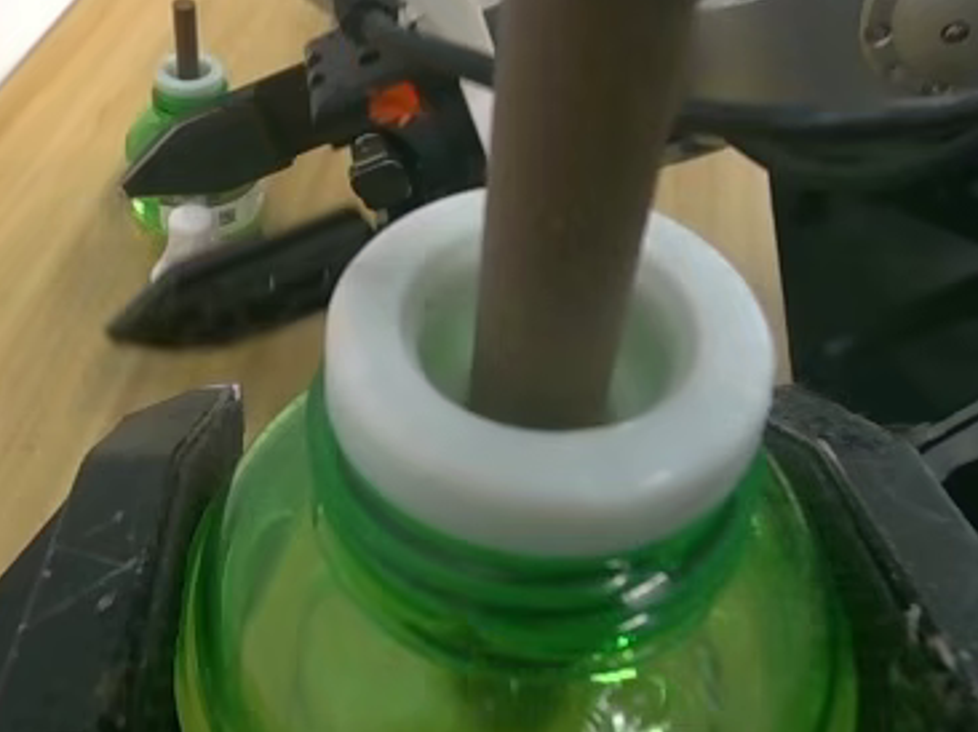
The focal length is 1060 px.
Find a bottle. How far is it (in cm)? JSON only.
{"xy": [517, 687], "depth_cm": 6.1}
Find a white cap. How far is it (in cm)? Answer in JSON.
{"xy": [581, 492], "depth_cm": 5.6}
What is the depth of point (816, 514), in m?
0.074
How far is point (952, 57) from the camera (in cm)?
23.0
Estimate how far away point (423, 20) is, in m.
0.233
